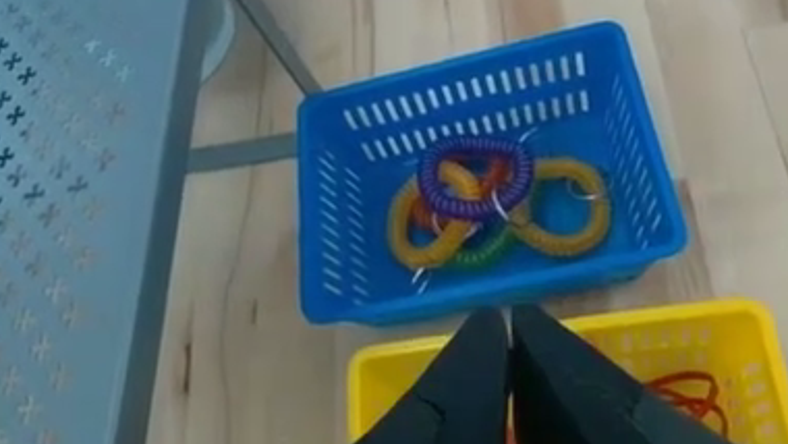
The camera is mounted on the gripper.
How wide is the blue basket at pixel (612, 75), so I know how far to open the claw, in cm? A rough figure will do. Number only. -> 15
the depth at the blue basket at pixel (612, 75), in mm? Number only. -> 305
